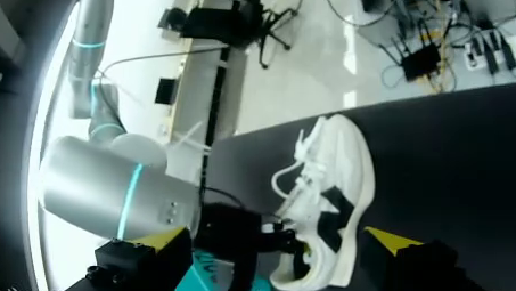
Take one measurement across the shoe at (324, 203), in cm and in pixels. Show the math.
Actual size: about 13.1 cm
Opposite edges: (282, 203), (369, 204)
Size in pixels = sqrt((369 - 282)^2 + (204 - 203)^2) = 87 px
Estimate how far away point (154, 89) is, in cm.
281.5
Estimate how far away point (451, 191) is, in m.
0.24
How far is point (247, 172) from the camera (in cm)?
69.9
